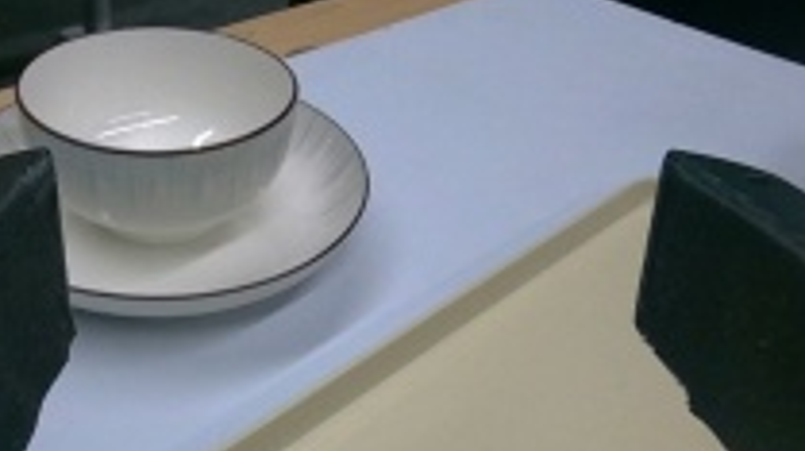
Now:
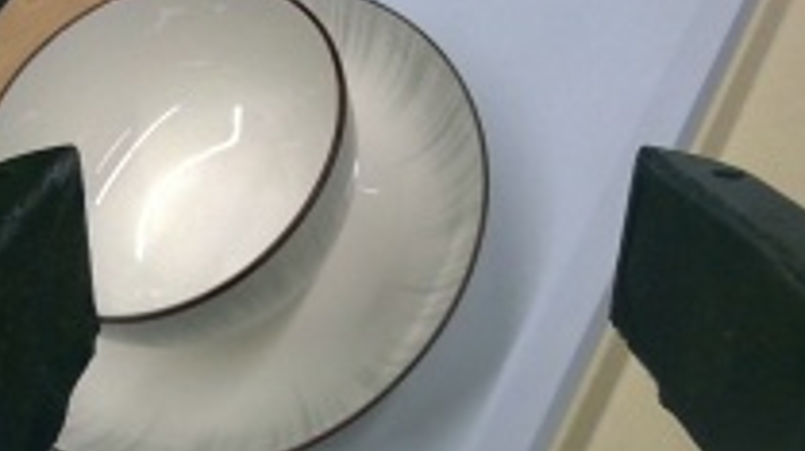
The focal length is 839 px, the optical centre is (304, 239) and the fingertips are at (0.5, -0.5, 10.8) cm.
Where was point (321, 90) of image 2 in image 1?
[275, 97]
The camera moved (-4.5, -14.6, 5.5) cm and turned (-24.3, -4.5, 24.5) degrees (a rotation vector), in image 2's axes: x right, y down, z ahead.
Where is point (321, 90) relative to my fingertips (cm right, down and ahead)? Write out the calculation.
Same point in image 1: (275, 97)
Lens distortion: small
With the camera's turn undone = (275, 97) rotated by (24.3, 4.5, -24.5) degrees = (189, -295)
Parallax in y = -295 − 90 = -385 px
Pixels from centre = -295 − 239 = -534 px
Depth = (focal length × move down − pixels from centre × move ahead) / parallax = (839 × (-14.6) − (-534) × 5.5) / (-385) = (-12249.4 − (-2937)) / (-385) = -9312.4 / (-385) = 24.2 cm
Right of the camera = (x − centre x) × depth / focal length = (321 − 304) × 24.2 / 839 = 0.5 cm
Down from the camera = (y − centre y) × depth / focal length = (90 − 239) × 24.2 / 839 = -4.3 cm
Offset = (right, down, depth) − fingertips = (0.5, -4.3, 24.2) − (0.5, -0.5, 10.8) = (0.0, -3.8, 13.4) cm
Would the fingertips close on that exact spot? no
